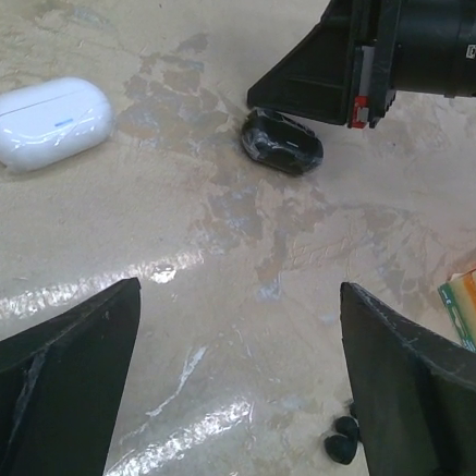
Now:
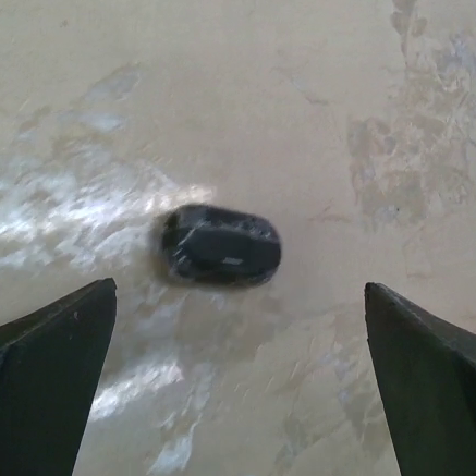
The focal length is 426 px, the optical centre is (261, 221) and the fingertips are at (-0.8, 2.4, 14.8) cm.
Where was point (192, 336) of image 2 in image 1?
[269, 207]
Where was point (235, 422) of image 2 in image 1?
[308, 274]
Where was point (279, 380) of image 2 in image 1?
[333, 250]
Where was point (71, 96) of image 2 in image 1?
[170, 48]
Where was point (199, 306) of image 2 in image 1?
[271, 188]
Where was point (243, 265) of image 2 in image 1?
[299, 149]
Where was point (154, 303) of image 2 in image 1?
[241, 183]
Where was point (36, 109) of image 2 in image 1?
[151, 53]
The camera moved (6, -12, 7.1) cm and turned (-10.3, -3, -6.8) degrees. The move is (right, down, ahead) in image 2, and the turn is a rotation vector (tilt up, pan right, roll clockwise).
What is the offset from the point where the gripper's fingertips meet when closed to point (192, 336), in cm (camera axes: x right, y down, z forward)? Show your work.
In image 1: (269, 207)
Lens distortion: small
Corrected for the turn = (269, 207) rotated by (10.3, 3, 6.8) degrees = (298, 131)
Shift in y = 131 - 336 = -205 px
Pixels from centre = 131 - 221 = -90 px
Depth = (focal length × move down - pixels from centre × move ahead) / shift = (426 × (-12) - (-90) × 7.1) / (-205) = (-5112 - (-639)) / (-205) = -4473 / (-205) = 21.8 cm
Right of the camera = (x - centre x) × depth / focal length = (192 - 261) × 21.8 / 426 = -3.5 cm
Down from the camera = (y - centre y) × depth / focal length = (336 - 221) × 21.8 / 426 = 5.9 cm
From the fingertips = (right, down, depth) - fingertips = (-3.5, 5.9, 21.8) - (-0.8, 2.4, 14.8) = (-2.7, 3.5, 7.0) cm
Is that point where the fingertips would close? no
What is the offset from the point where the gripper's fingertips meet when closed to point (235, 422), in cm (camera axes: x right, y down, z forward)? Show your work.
In image 1: (308, 274)
Lens distortion: small
Corrected for the turn = (308, 274) rotated by (10.3, 3, 6.8) degrees = (328, 204)
Shift in y = 204 - 422 = -218 px
Pixels from centre = 204 - 221 = -17 px
Depth = (focal length × move down - pixels from centre × move ahead) / shift = (426 × (-12) - (-17) × 7.1) / (-218) = (-5112 - (-120.7)) / (-218) = -4991.3 / (-218) = 22.9 cm
Right of the camera = (x - centre x) × depth / focal length = (235 - 261) × 22.9 / 426 = -1.4 cm
Down from the camera = (y - centre y) × depth / focal length = (422 - 221) × 22.9 / 426 = 10.8 cm
From the fingertips = (right, down, depth) - fingertips = (-1.4, 10.8, 22.9) - (-0.8, 2.4, 14.8) = (-0.6, 8.4, 8.1) cm
Is that point where the fingertips would close? no
